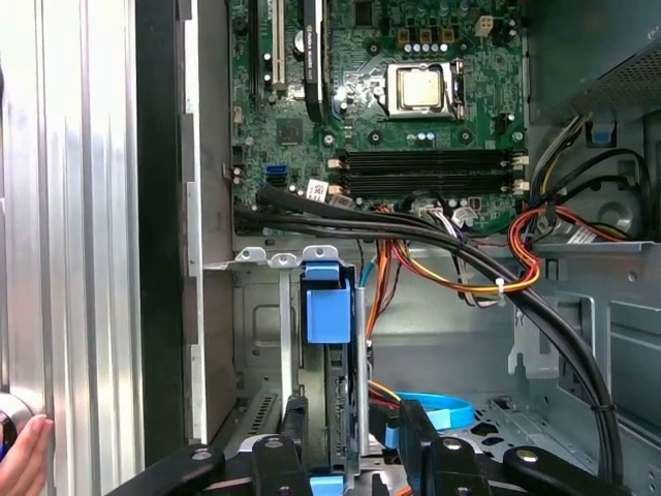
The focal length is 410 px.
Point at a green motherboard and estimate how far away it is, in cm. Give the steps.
Location: (465, 43)
Edges: (232, 115), (523, 115)
Size in pixels = 523 - 232 = 291 px
Actual size ≈ 24.2 cm
Distance = focal length × actual size / size in pixels = 410 × 24.2 / 291 = 34.1 cm
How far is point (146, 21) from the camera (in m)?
0.184
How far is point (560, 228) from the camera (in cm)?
31.3
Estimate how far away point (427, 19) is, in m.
0.338
